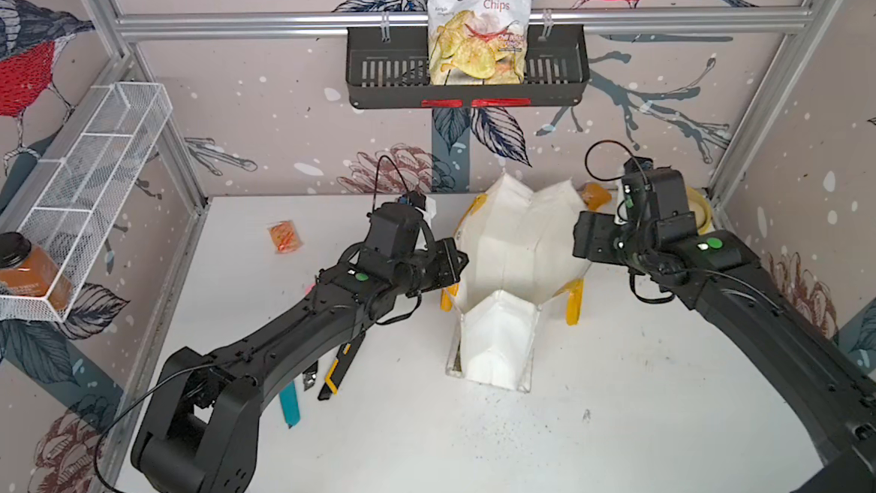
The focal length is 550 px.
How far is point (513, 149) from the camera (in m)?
1.211
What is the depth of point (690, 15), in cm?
93.6
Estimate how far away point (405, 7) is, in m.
0.971
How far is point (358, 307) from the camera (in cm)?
61.6
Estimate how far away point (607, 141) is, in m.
0.622
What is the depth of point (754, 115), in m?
1.093
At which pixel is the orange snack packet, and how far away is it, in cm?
(285, 237), 113.4 cm
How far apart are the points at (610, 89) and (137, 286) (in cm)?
105.2
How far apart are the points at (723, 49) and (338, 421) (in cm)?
98.2
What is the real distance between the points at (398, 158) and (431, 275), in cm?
52.3
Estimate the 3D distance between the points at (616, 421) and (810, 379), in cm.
47.1
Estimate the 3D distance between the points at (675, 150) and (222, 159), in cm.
100.9
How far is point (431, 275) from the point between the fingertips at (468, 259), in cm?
12.2
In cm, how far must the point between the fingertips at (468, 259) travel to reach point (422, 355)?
21.9
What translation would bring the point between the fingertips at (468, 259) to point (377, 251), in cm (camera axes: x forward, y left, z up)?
-18.7, 12.5, 1.7
